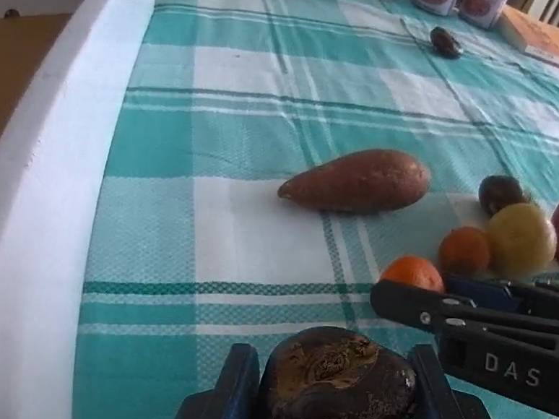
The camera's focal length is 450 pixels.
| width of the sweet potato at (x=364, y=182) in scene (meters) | 0.035 |
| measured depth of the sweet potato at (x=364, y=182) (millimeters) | 257 |
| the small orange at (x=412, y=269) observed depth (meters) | 0.231 |
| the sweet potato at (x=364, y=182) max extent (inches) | 3.5 |
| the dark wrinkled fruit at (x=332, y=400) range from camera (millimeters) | 96 |
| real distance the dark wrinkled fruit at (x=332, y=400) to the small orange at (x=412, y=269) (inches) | 5.6 |
